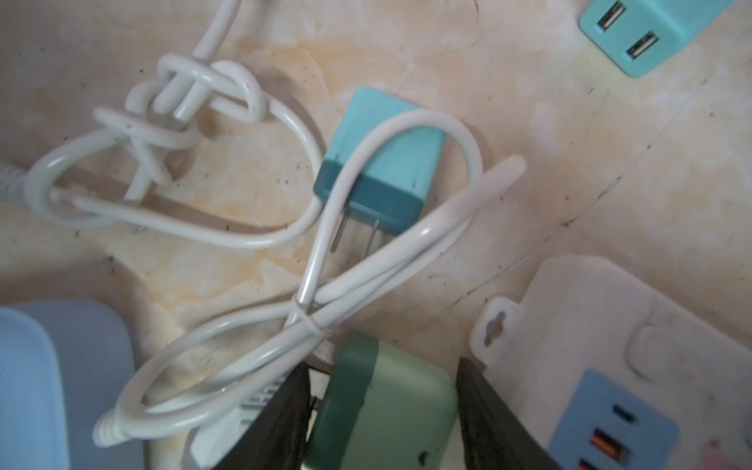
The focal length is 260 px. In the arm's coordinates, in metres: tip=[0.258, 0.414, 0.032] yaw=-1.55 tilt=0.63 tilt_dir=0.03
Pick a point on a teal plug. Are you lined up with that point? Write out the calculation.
Teal plug: at (640, 31)
Going straight down, the gripper lands at: (377, 379)
Gap right in the picture ≈ 0.113 m
Gap up in the picture ≈ 0.130 m
Picture right, in the arm's axes = (cos(yaw), sin(yaw)) = (cos(-1.55), sin(-1.55)) = (0.021, -1.000)
Picture up, in the arm's axes = (-sin(yaw), cos(yaw)) = (1.000, 0.021)
Move = gap right × picture right + gap up × picture up = 0.113 × (0.021, -1.000) + 0.130 × (1.000, 0.021) = (0.132, -0.110) m
Goal = tip + move = (0.258, 0.414) + (0.132, -0.110) = (0.390, 0.304) m
Length of the move = √(0.132² + (-0.110)²) = 0.172 m
Lined up (within 0.02 m)? 0.172 ≥ 0.02, so no
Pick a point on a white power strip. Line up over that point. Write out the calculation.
White power strip: at (588, 319)
Going straight down, the gripper lands at: (377, 379)
Gap right in the picture ≈ 0.069 m
Gap up in the picture ≈ 0.022 m
Picture right, in the arm's axes = (cos(yaw), sin(yaw)) = (cos(-1.55), sin(-1.55)) = (0.021, -1.000)
Picture up, in the arm's axes = (-sin(yaw), cos(yaw)) = (1.000, 0.021)
Move = gap right × picture right + gap up × picture up = 0.069 × (0.021, -1.000) + 0.022 × (1.000, 0.021) = (0.023, -0.069) m
Goal = tip + move = (0.258, 0.414) + (0.023, -0.069) = (0.281, 0.345) m
Length of the move = √(0.023² + (-0.069)²) = 0.073 m
Lined up before the move (within 0.02 m)? 0.073 ≥ 0.02, so no
